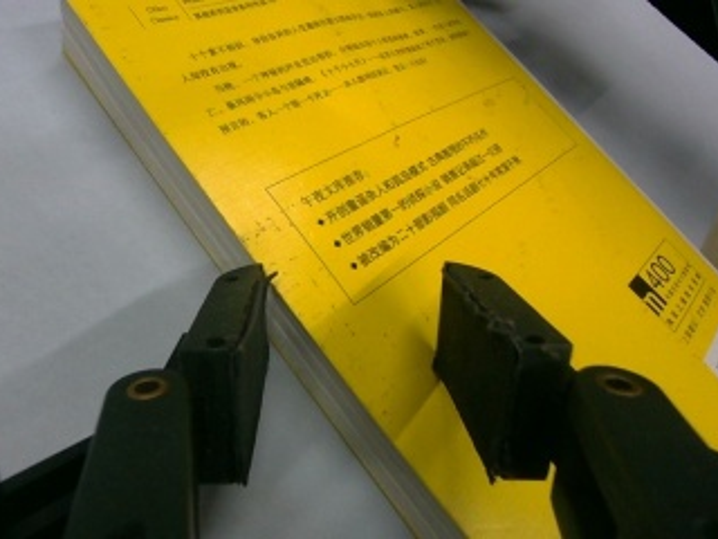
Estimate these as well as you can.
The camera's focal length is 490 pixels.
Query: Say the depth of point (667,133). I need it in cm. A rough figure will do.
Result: Close to 26 centimetres.
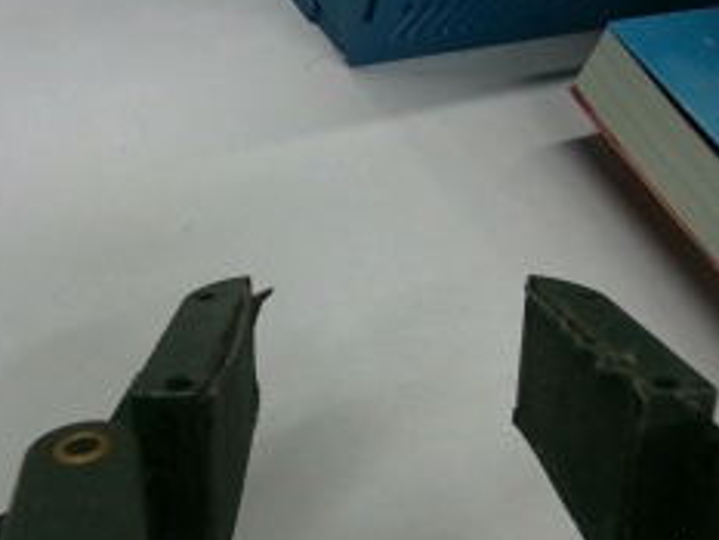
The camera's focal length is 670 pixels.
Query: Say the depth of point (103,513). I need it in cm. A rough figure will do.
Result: Close to 6 centimetres.
